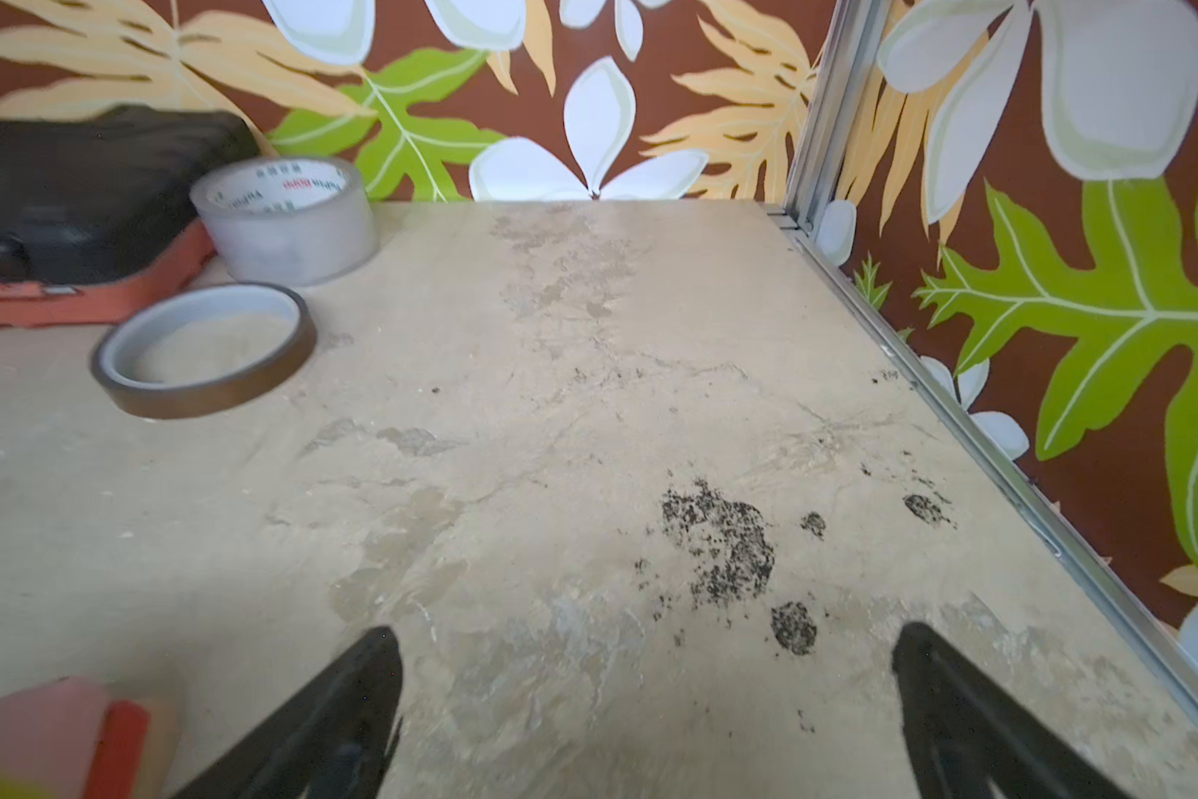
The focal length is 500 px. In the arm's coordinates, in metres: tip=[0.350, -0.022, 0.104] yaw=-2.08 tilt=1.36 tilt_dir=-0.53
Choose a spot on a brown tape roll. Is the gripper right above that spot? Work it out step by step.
Brown tape roll: at (148, 399)
Where the gripper would land: (615, 797)
Gap right in the image ~ -0.223 m
Gap up in the image ~ 0.133 m
Image right, in the arm's axes = (cos(yaw), sin(yaw)) = (cos(-2.08), sin(-2.08)) = (-0.487, -0.873)
Image up, in the arm's axes = (-sin(yaw), cos(yaw)) = (0.873, -0.487)
Move = gap right * image right + gap up * image up = -0.223 * (-0.487, -0.873) + 0.133 * (0.873, -0.487) = (0.225, 0.130) m
New position = tip + move = (0.350, -0.022) + (0.225, 0.130) = (0.575, 0.108) m
Distance to move = sqrt(0.225**2 + 0.130**2) = 0.260 m
Lined up (within 0.02 m)? 0.260 >= 0.02, so no
